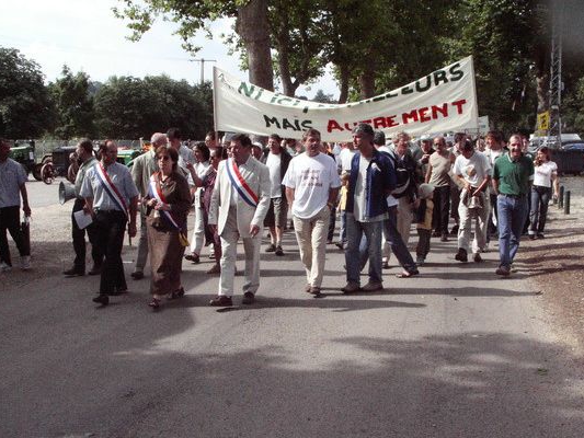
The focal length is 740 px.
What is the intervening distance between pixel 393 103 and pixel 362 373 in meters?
5.18

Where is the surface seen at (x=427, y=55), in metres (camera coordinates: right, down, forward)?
(7.98, -9.62, 43.48)

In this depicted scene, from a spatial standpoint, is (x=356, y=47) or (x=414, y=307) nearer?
(x=414, y=307)

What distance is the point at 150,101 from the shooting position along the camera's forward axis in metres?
76.2

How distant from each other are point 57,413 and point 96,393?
0.40 meters

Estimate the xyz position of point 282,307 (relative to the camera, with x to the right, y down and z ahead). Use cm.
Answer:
(-11, 94, 790)

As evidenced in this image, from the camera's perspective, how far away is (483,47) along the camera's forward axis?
4306 cm

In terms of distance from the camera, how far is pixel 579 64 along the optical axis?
1620 inches

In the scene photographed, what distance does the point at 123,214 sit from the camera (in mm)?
8396

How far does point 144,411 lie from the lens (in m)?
4.78

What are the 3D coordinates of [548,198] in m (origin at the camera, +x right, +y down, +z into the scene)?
(4.86, -0.38, 14.06)

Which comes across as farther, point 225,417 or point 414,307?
point 414,307

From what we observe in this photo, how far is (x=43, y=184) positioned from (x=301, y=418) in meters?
29.6

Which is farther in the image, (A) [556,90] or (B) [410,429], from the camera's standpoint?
(A) [556,90]

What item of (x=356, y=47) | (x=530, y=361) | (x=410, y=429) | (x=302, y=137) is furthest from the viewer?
(x=356, y=47)

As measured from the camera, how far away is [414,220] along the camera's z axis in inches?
448

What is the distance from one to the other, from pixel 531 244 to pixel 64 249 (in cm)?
812

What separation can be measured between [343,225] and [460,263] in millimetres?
1837

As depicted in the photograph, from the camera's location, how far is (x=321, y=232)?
28.1 feet

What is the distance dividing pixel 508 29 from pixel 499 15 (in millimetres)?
1017

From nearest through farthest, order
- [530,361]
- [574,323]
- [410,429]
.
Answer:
[410,429] → [530,361] → [574,323]

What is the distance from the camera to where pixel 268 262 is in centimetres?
1105

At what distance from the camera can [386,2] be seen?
32.5 metres
